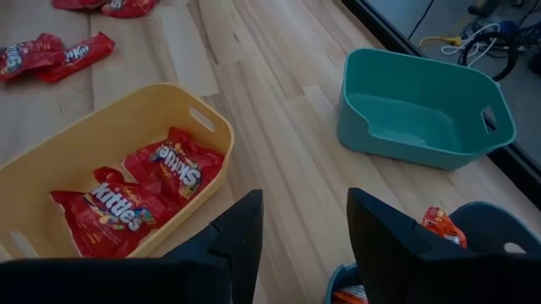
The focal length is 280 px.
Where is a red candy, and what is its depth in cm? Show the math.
Location: (95, 49)
Edges: (39, 77), (112, 40)
Size in the image = √((112 − 39)² + (77 − 40)²) = 82 px
Real size ≈ 9.0 cm
Distance from the camera = focal length × real size ÷ size in the image = 280 × 9.0 ÷ 82 = 30.7 cm
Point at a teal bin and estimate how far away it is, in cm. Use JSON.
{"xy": [416, 100], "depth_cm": 32.2}
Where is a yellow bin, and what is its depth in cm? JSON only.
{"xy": [130, 123], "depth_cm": 24.4}
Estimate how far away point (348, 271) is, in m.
0.181
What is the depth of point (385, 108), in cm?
32.4
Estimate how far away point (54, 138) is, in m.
0.200
